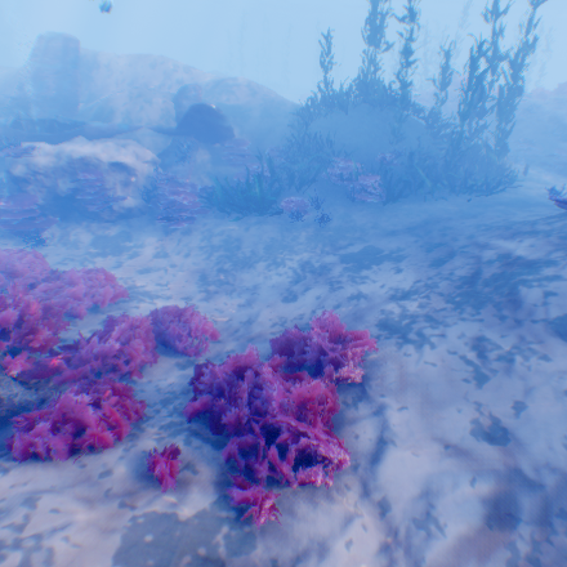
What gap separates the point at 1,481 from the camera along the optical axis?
4008 millimetres

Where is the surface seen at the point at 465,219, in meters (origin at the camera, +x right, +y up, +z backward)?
(4.88, 1.71, -10.40)

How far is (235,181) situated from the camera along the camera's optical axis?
15.2 meters

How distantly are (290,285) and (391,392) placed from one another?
4.72 m

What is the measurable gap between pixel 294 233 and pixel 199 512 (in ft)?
29.2

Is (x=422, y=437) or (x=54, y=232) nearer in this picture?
(x=422, y=437)

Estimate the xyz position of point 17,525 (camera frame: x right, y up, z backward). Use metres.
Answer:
(-1.98, -1.80, -3.52)

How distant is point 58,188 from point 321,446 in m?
12.2

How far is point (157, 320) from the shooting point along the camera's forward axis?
779 centimetres

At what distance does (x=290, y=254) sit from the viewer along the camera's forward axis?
11.1m

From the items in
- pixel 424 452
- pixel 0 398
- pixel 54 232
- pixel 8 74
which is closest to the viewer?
pixel 424 452

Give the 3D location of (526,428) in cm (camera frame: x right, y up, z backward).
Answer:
(265, -157, -435)

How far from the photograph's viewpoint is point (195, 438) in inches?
187

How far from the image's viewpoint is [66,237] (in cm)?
1290

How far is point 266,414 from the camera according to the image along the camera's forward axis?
4.80m

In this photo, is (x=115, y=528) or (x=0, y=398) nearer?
(x=115, y=528)

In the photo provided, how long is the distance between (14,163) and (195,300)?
25.4ft

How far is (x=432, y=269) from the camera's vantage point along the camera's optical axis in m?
8.32

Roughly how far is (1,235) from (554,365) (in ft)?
45.5

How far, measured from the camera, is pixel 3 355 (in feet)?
18.9

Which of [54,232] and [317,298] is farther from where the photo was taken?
[54,232]

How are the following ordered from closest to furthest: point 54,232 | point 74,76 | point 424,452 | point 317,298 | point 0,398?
point 424,452
point 0,398
point 317,298
point 54,232
point 74,76

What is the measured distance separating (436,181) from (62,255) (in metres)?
11.4
